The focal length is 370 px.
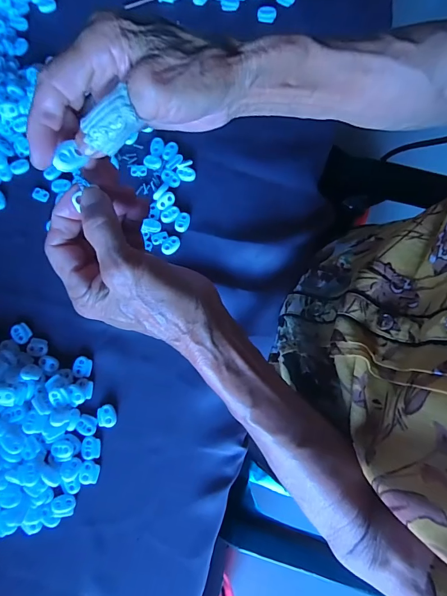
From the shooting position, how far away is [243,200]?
41.8 cm

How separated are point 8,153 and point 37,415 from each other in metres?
0.302

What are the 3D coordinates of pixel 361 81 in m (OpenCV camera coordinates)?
(0.094, -0.147, 0.266)

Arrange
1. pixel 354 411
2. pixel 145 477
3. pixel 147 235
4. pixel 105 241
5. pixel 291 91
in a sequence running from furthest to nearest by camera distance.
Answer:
1. pixel 147 235
2. pixel 145 477
3. pixel 354 411
4. pixel 291 91
5. pixel 105 241

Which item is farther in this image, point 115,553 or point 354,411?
point 115,553

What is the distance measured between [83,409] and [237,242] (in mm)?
239

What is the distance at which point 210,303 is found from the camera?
23.4 centimetres

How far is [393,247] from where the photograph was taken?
0.315 meters

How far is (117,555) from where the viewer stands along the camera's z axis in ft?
1.073

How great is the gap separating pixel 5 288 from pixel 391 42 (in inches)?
16.00

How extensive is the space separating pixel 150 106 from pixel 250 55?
68mm

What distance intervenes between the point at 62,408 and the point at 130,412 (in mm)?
67

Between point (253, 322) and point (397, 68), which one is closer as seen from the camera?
point (397, 68)

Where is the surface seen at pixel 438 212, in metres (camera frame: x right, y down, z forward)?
(0.180, -0.070, 0.321)

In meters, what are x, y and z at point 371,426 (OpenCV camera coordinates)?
(0.110, 0.097, 0.270)

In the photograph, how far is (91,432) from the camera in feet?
1.154

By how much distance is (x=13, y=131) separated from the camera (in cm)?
43.1

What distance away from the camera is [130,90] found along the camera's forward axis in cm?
19.1

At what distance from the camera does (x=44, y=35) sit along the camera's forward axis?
0.477 m

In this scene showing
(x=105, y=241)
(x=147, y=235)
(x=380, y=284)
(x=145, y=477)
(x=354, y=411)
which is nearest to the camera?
(x=105, y=241)

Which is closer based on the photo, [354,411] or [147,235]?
[354,411]

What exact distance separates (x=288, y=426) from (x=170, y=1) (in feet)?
1.721

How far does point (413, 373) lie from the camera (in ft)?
0.812
